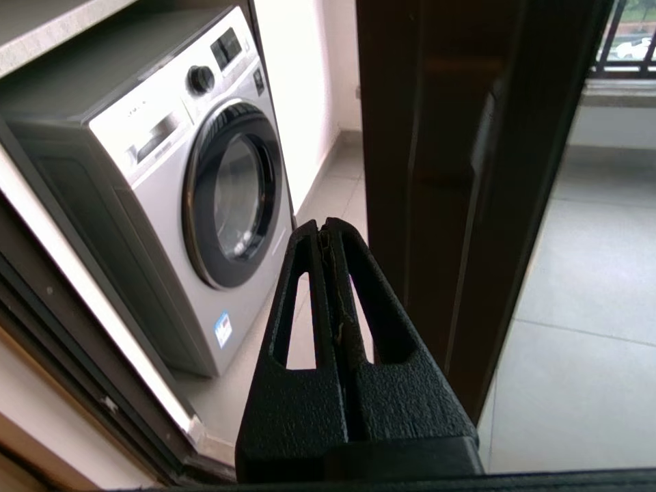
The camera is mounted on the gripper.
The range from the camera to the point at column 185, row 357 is 4 feet.
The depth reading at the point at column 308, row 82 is 6 feet.
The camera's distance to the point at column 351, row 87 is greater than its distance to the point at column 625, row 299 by 2 feet.
